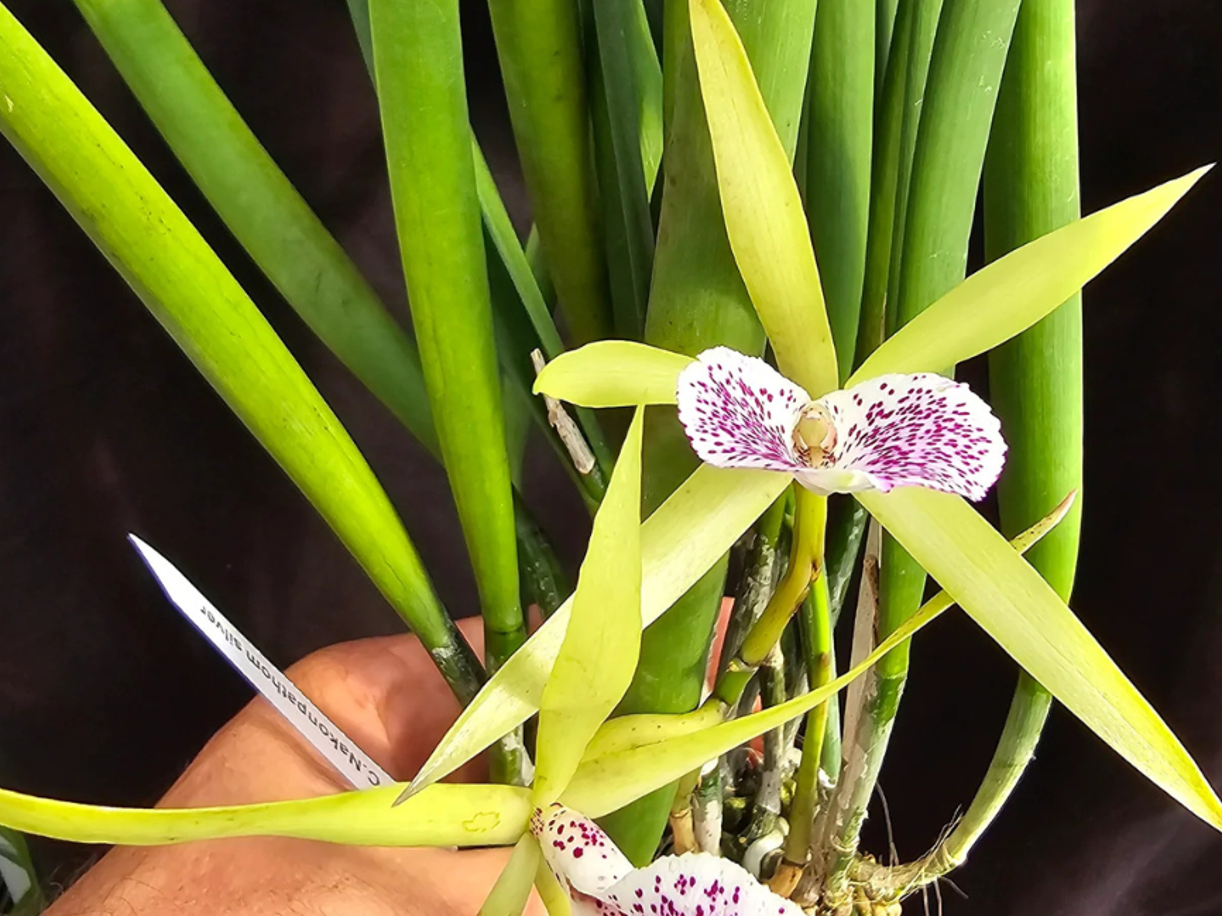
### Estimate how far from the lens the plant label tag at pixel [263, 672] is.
roughly 29.6 cm

